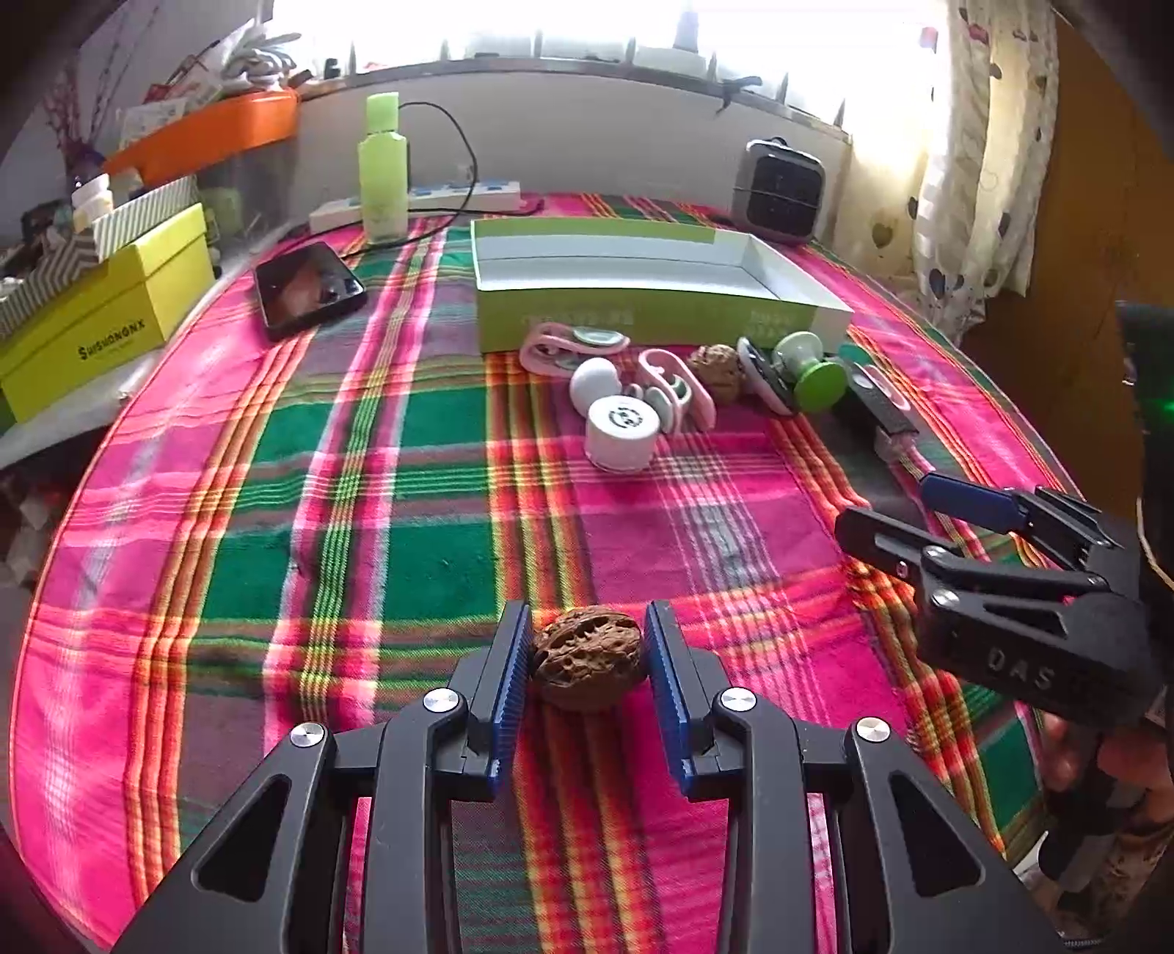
Prompt: Where should a text box go to avoid covering the green bottle seen at x=381, y=175, left or right?
Response: Right

Prompt: If the lens is focused on the power strip, should I tell the photographer to turn the focus farther or nearer to sharpen the white cylinder seen at x=622, y=432?
Response: Nearer

Prompt: Would it be correct to say the white cylinder seen at x=622, y=432 sits farther from the lens than the brown walnut?
Response: Yes

Prompt: To carry something from the green spool over to the green bottle seen at x=381, y=175, which direction in the camera image does the arm travel, right or left?
Response: Left

Prompt: A tray lid slides in from the camera's right side. Which is hidden last: the white cylinder seen at x=622, y=432 or the green spool?
Response: The white cylinder

Prompt: If the power strip and the white cylinder seen at x=622, y=432 exchange spots in this image, where does the white cylinder seen at x=622, y=432 sit relative to the power strip, right or left?
Response: Left

